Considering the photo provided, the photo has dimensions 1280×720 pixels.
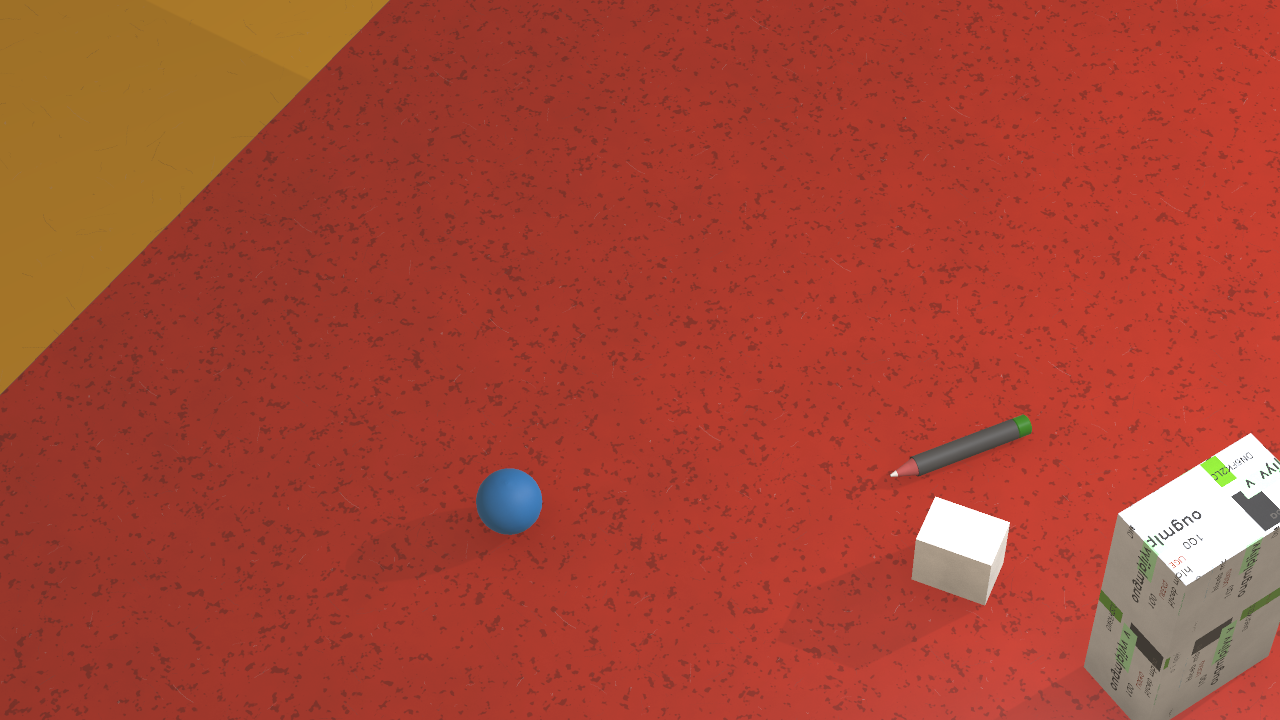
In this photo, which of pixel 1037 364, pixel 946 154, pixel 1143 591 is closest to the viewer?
pixel 1143 591

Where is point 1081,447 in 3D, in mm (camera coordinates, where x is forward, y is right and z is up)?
(1681, 292, -58)

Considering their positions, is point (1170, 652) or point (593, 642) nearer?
point (1170, 652)

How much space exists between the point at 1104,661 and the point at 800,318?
0.341 meters

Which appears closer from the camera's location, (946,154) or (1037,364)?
(1037,364)

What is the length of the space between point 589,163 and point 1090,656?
0.533 meters

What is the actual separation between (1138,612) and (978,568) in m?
0.130

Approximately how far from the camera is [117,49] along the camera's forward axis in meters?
2.880

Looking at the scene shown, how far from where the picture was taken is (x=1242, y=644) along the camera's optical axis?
1537 millimetres

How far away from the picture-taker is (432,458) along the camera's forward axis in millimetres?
1689

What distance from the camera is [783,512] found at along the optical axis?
1.656 m

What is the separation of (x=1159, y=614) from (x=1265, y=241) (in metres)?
0.424

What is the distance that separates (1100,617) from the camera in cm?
152.6

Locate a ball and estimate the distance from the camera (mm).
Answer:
(509, 501), 1619 mm

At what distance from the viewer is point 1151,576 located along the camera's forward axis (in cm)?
144.4

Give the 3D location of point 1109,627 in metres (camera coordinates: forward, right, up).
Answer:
(1.522, 0.282, -0.160)

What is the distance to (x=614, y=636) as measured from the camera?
1602mm

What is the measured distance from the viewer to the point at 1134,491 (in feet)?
5.443

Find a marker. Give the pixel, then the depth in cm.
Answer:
(965, 447), 166.8 cm
